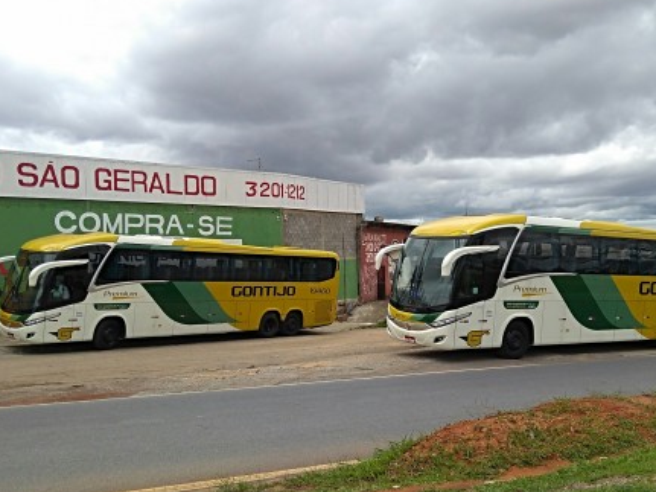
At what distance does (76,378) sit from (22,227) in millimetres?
12978

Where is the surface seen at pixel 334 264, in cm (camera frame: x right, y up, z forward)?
(25, -72, 2816)

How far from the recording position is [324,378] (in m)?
14.8

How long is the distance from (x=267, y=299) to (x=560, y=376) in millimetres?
13066

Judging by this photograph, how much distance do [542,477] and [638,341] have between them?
18.4 meters

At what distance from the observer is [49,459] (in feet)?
28.0

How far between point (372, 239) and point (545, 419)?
30.2 metres

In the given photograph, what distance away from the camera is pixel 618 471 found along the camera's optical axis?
6188 mm

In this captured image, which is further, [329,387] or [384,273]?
[384,273]

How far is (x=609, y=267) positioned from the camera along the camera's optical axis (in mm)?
19408

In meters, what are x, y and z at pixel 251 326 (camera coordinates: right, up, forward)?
(-2.63, -2.82, 25.26)

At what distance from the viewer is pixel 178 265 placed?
910 inches

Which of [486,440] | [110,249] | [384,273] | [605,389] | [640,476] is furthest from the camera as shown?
[384,273]

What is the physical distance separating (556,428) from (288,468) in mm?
3155

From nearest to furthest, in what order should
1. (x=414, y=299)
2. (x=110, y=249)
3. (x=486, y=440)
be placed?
(x=486, y=440) → (x=414, y=299) → (x=110, y=249)

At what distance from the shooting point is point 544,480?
6.36 meters

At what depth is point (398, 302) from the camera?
1807cm

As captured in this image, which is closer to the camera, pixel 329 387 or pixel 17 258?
pixel 329 387

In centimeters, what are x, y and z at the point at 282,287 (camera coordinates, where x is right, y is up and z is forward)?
(-163, -149, 2616)

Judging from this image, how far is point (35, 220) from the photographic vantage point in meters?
27.0

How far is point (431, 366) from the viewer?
16.6 meters

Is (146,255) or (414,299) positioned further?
(146,255)

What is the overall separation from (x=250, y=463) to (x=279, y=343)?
15.2 m
